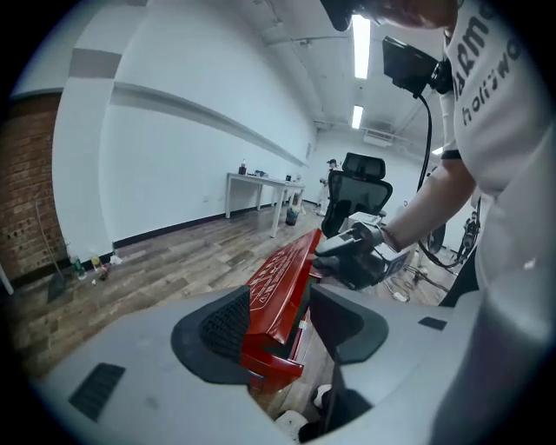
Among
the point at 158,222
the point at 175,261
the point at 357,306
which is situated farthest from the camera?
the point at 158,222

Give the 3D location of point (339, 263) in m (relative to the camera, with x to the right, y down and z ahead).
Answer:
(0.112, 0.081, 0.236)

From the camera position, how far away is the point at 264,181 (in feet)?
5.42

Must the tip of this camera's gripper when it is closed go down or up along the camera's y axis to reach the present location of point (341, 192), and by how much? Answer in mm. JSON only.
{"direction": "up", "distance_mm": 304}

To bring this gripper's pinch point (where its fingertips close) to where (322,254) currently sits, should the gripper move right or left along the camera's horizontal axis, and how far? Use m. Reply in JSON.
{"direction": "right", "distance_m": 0.066}

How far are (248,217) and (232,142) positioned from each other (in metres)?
1.30

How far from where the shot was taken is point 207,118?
4.099ft

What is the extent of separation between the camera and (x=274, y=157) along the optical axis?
2896mm

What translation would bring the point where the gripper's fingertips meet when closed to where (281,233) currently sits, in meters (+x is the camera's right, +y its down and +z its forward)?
(-0.011, 0.122, 1.896)

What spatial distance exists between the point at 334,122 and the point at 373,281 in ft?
16.92

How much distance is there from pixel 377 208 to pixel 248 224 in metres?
1.75

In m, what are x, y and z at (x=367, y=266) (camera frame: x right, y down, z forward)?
(0.161, 0.083, 0.211)

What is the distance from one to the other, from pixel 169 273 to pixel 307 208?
388.8 centimetres

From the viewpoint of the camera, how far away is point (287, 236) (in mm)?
1945

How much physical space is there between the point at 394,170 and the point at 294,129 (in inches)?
152.02

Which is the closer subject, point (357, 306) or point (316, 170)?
point (357, 306)

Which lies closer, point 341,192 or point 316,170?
point 341,192

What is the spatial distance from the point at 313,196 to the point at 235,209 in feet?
11.90

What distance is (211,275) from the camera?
956mm

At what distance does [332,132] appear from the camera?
4.32m

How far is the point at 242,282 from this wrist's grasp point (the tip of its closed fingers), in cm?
100.9

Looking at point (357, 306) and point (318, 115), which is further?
point (318, 115)

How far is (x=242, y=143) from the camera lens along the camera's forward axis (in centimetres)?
193.2

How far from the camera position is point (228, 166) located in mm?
1851

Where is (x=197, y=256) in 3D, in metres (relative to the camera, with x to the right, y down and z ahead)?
(-0.795, 0.333, 1.105)

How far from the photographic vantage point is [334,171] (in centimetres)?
99.9

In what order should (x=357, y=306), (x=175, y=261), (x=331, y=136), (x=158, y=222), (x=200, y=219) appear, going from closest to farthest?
(x=357, y=306) → (x=175, y=261) → (x=158, y=222) → (x=200, y=219) → (x=331, y=136)
